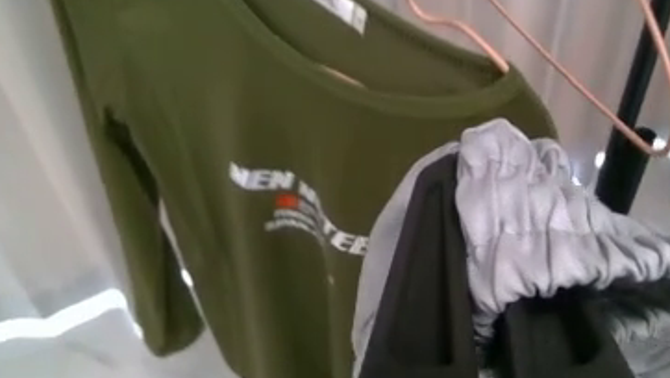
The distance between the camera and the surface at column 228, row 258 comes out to 577mm.
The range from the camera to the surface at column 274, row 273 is 550mm.
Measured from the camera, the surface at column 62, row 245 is 1281mm away.
